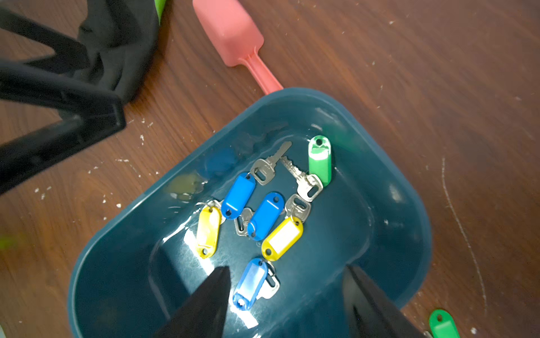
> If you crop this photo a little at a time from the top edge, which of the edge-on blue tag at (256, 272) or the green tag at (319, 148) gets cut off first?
The green tag.
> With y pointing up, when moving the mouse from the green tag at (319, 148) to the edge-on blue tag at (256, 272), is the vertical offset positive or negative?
Negative.
